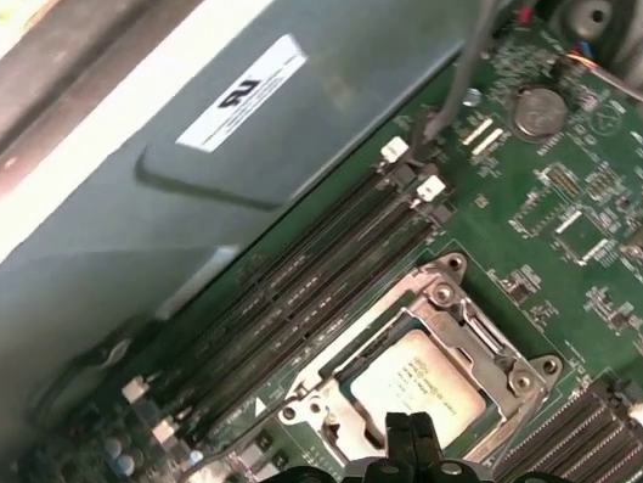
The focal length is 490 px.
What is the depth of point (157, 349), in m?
0.211
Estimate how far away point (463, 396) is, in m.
0.189
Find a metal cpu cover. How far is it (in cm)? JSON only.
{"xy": [443, 370], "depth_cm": 19.0}
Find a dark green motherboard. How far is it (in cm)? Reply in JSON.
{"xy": [575, 236], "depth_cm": 19.5}
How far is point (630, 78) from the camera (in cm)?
21.2
